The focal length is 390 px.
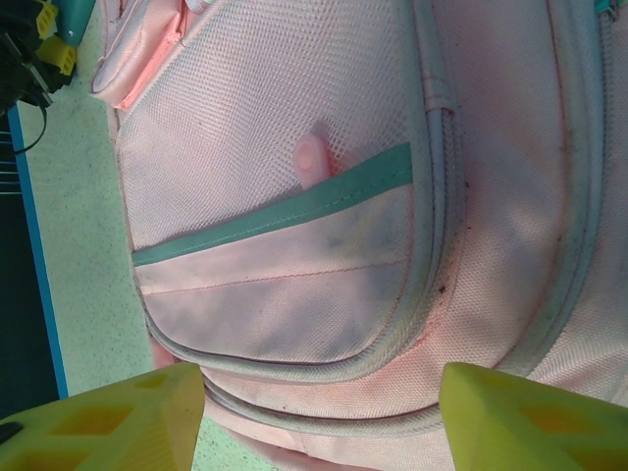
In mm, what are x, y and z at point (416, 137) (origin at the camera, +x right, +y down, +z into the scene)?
(26, -26, 97)

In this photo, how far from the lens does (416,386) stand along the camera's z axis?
12.1cm

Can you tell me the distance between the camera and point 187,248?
0.627ft

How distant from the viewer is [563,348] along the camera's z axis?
0.11 m

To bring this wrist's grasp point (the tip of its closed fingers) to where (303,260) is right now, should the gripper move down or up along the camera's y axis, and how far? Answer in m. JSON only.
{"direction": "up", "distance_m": 0.027}

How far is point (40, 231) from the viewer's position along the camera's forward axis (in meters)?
0.63

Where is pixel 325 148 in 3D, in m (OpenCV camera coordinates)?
(0.003, -0.029, 0.123)

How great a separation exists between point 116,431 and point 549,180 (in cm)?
11.1

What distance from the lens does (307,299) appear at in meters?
0.13

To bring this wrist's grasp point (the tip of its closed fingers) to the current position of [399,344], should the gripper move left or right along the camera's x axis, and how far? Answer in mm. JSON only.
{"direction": "right", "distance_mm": 22}

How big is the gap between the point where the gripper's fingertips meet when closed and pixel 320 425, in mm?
67

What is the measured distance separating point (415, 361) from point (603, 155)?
0.08 meters

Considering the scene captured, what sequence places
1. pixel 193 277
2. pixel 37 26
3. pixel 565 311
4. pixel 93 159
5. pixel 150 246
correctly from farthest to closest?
pixel 93 159, pixel 37 26, pixel 150 246, pixel 193 277, pixel 565 311

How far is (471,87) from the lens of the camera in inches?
4.08

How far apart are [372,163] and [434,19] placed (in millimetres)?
40

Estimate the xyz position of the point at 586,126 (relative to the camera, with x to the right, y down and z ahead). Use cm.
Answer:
(6.9, -2.9, 9.6)

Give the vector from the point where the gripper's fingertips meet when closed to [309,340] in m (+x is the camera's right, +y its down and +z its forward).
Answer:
(-0.003, -0.001, 0.036)

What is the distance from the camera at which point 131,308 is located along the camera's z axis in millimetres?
465

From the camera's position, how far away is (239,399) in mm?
184

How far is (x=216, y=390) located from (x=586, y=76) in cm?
19.5

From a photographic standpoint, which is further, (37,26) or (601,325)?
(37,26)

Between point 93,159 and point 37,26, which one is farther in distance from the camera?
point 93,159

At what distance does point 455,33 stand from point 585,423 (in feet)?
0.32

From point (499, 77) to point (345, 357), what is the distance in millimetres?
91

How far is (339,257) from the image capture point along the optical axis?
119 mm

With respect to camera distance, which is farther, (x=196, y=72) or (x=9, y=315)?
(x=9, y=315)

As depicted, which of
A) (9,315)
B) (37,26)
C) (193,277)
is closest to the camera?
(193,277)
